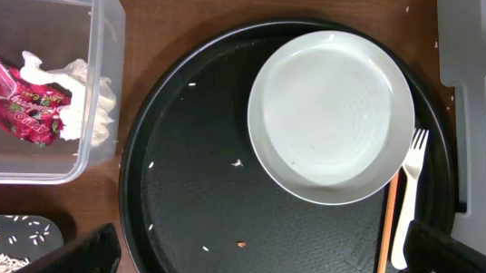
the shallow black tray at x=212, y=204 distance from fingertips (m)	0.228
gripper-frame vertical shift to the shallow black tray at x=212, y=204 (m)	0.133 down
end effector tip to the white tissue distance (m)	0.268
